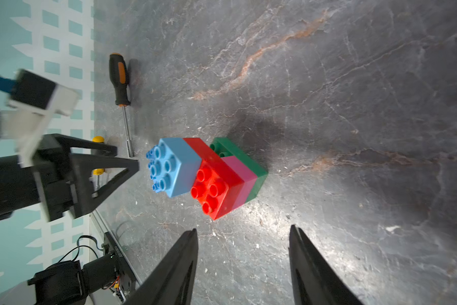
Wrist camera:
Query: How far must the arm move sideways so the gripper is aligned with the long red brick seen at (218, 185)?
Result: Approximately 2.1 cm left.
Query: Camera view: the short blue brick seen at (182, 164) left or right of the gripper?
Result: From what I can see, left.
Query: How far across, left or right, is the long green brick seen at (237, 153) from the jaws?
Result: 0.8 cm left, more or less.
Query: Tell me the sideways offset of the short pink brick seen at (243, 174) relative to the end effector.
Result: 0.3 cm left or so.
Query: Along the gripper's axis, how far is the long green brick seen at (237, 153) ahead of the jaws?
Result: About 9.0 cm along the axis.
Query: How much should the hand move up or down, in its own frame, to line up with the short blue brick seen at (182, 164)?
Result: Offset is 2.4 cm up.
